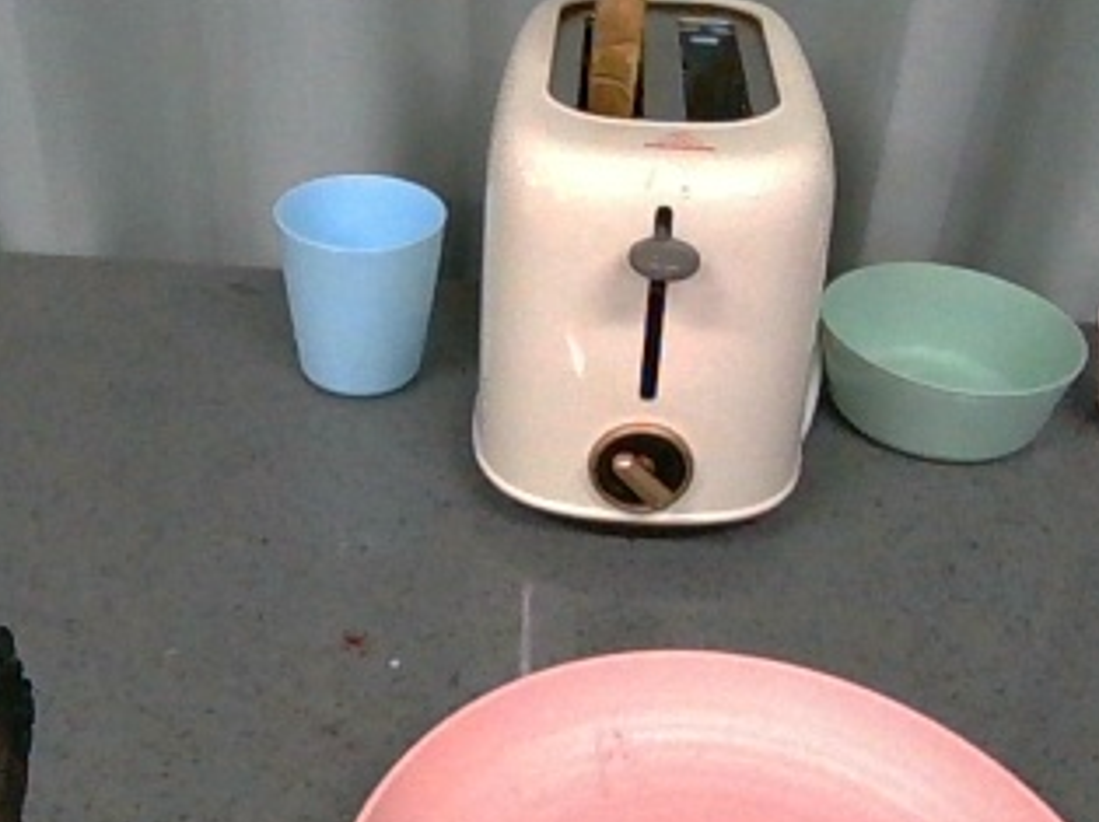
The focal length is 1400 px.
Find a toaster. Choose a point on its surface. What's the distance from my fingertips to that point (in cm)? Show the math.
Where the fingertips would meet: at (597, 681), depth ~ 10.2 cm
Toaster: at (652, 236), depth ~ 49.1 cm
Ahead = object depth - fingertip depth = 49.1 - 10.2 = 38.9 cm
Right of the fingertips ~ 5.3 cm
Down from the fingertips ~ -7.4 cm
Distance = sqrt(ahead**2 + right**2 + down**2) = sqrt(38.9**2 + 5.3**2 + (-7.4)**2) = 40.0 cm
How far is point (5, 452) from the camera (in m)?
0.611
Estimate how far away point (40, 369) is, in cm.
67.4
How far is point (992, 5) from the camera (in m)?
0.656
